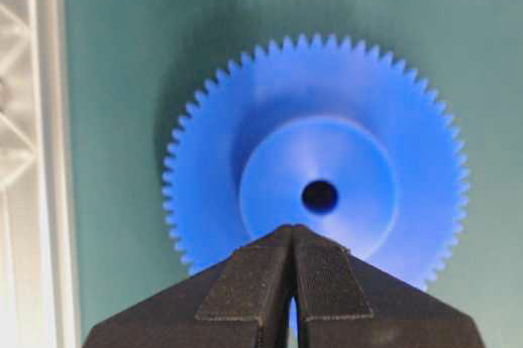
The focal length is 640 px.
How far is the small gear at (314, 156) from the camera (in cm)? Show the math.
Actual size ≈ 9.9 cm
Opposite edges: (167, 148), (464, 166)
Size in pixels = √((464 − 167)² + (166 − 148)²) = 298 px
Distance from the camera = focal length × actual size ÷ size in pixels = 640 × 9.9 ÷ 298 = 21.3 cm
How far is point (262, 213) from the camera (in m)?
0.206
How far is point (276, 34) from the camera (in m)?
0.219
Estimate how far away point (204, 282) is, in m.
0.117
